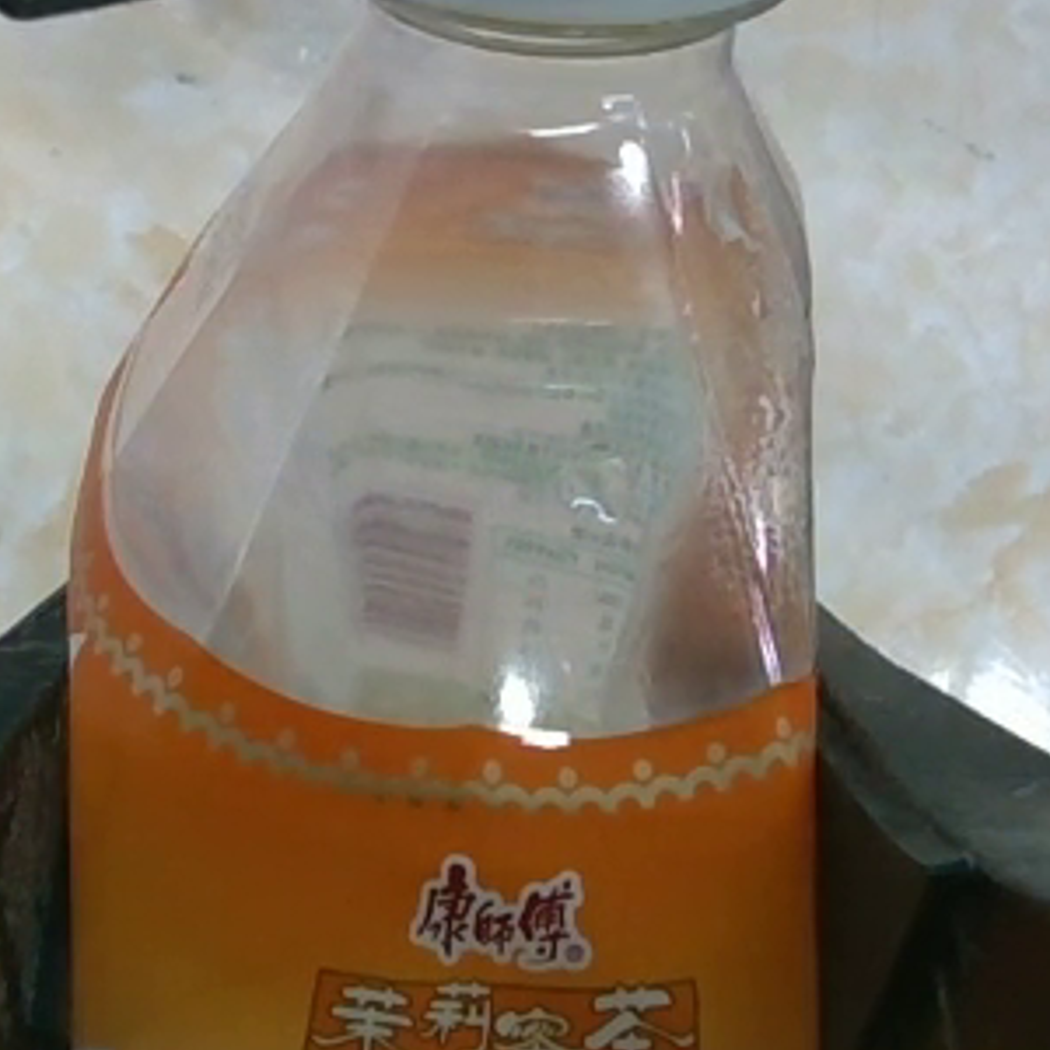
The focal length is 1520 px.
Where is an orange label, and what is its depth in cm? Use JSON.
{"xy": [453, 936], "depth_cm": 9.1}
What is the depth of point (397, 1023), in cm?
9.3
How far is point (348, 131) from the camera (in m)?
0.10
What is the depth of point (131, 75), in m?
0.46
